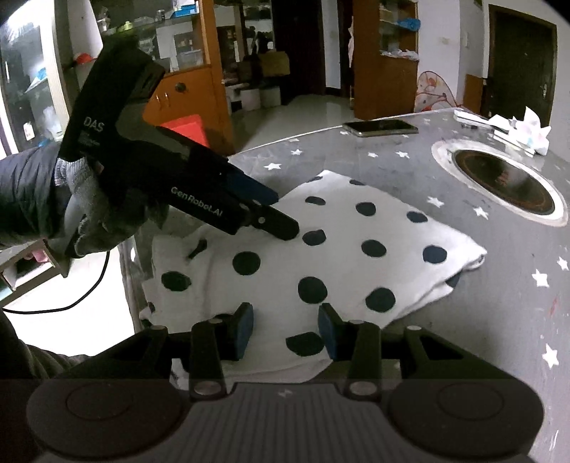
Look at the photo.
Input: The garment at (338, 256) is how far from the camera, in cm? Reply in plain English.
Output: Along the camera's viewing axis, the garment at (338, 256) is 18.5 centimetres out.
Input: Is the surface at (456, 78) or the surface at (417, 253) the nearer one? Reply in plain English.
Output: In this photo, of the surface at (456, 78) and the surface at (417, 253), the one closer to the camera is the surface at (417, 253).
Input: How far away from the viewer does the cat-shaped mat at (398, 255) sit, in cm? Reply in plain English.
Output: I don't see a cat-shaped mat.
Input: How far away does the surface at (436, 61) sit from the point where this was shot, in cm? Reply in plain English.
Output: Relative to the camera, the surface at (436, 61) sits at a depth of 215.3 centimetres.
